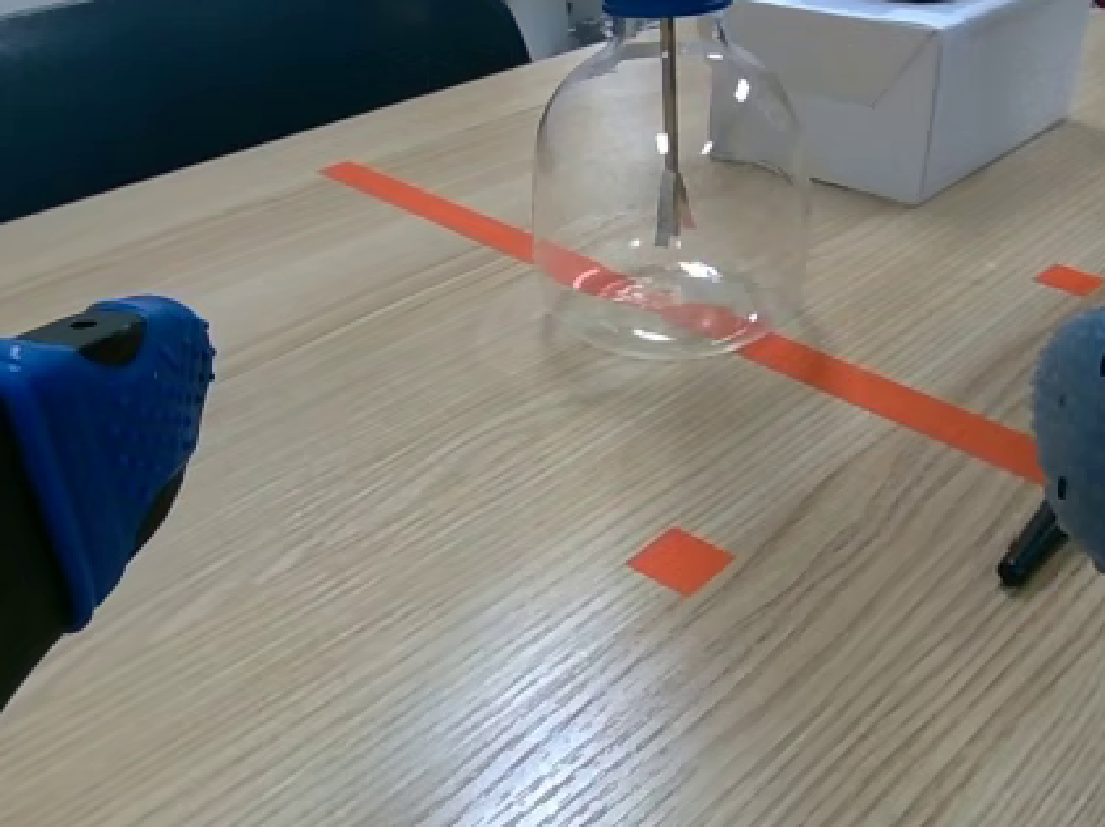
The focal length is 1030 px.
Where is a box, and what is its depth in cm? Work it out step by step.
Location: (912, 92)
Endpoints: (913, 7), (929, 197)
Span in pixels = √((929 - 913)² + (197 - 7)²) = 191 px
Physical span ≈ 8.0 cm
Depth = focal length · physical span / span in pixels = 1030 · 8.0 / 191 = 43.1 cm
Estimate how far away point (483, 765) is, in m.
0.211
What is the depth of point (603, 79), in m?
0.307
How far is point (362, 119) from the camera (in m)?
0.599
